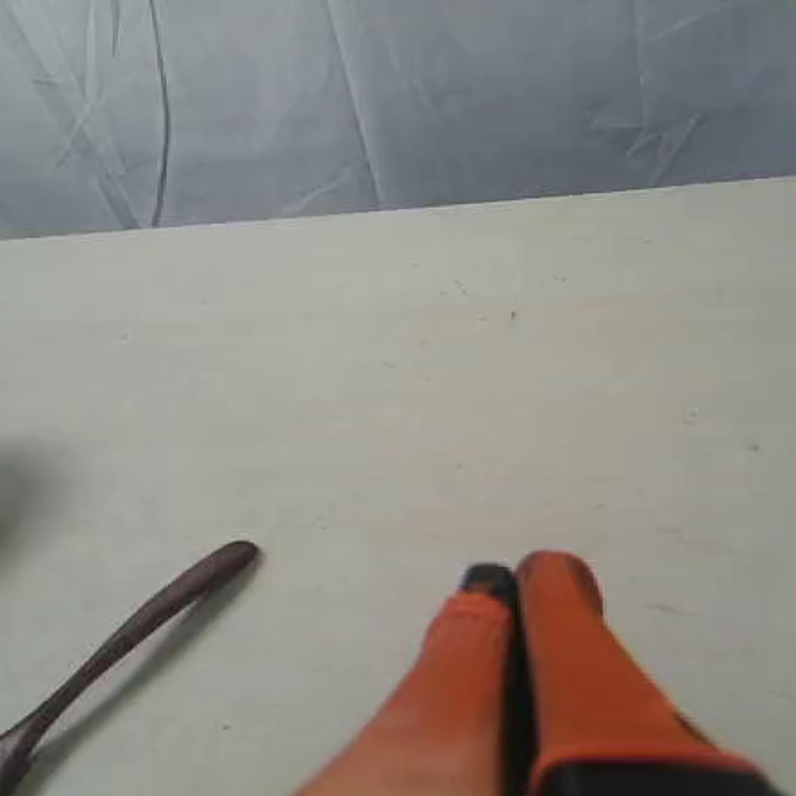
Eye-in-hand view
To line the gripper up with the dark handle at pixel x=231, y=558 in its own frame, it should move 118 mm to the left and 127 mm down.
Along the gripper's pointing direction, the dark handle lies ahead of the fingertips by 233 mm.
